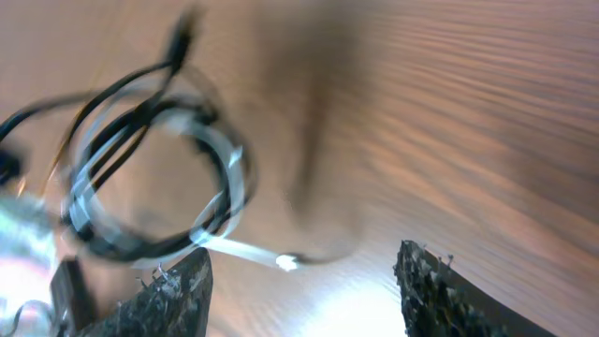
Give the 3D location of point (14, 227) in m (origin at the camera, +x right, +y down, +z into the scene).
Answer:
(-0.740, 0.160, 0.790)

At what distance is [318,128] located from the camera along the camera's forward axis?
11.34 inches

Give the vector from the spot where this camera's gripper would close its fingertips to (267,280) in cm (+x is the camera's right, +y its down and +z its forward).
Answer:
(-2.7, 6.9, 18.3)

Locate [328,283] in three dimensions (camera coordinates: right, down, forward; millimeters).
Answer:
(25, 92, 240)

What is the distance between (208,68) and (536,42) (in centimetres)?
38.1

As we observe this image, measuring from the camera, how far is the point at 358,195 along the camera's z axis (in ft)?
0.804

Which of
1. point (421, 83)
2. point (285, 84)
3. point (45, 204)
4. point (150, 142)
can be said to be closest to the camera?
point (421, 83)

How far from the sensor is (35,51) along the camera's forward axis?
2.167 feet

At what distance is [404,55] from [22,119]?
849mm

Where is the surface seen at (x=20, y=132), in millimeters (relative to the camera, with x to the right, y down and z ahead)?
(-647, -81, 704)

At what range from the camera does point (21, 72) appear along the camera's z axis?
0.663 m

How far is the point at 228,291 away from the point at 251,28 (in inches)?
12.73

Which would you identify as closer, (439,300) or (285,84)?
(439,300)

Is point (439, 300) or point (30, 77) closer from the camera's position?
point (439, 300)

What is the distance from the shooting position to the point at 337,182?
26.0 centimetres

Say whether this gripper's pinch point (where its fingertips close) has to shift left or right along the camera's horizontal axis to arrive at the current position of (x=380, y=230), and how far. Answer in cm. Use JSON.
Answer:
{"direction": "right", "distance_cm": 6.3}

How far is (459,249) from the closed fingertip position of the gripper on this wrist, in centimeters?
14.4

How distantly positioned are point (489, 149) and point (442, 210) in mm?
50

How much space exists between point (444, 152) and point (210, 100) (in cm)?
31.1

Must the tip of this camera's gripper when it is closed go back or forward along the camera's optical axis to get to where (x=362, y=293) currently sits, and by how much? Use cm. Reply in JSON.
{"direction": "forward", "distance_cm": 12.7}

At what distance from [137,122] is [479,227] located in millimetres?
225

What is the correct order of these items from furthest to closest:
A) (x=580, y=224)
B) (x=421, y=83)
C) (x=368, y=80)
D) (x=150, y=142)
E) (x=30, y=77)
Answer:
(x=30, y=77) > (x=150, y=142) > (x=368, y=80) > (x=421, y=83) > (x=580, y=224)

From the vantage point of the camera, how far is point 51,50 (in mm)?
677

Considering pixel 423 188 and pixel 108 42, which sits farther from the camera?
pixel 108 42

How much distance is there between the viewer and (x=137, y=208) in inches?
18.15

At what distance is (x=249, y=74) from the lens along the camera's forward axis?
0.377 meters

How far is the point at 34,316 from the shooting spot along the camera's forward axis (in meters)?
0.458
